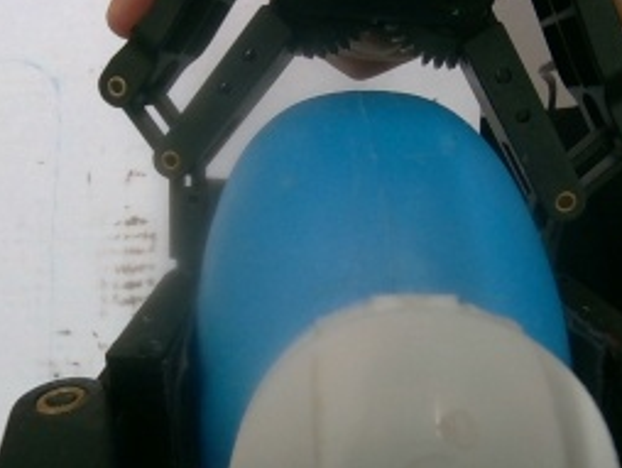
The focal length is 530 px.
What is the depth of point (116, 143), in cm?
38.2
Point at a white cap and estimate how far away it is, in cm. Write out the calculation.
Pixel: (424, 442)
Edges: (243, 425), (603, 425)
Apparent span = 603 - 243 = 360 px
Actual span ≈ 3.9 cm
Distance from the camera = focal length * actual span / apparent span = 530 * 3.9 / 360 = 5.7 cm
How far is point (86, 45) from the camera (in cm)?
38.7
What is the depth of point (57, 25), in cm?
38.9
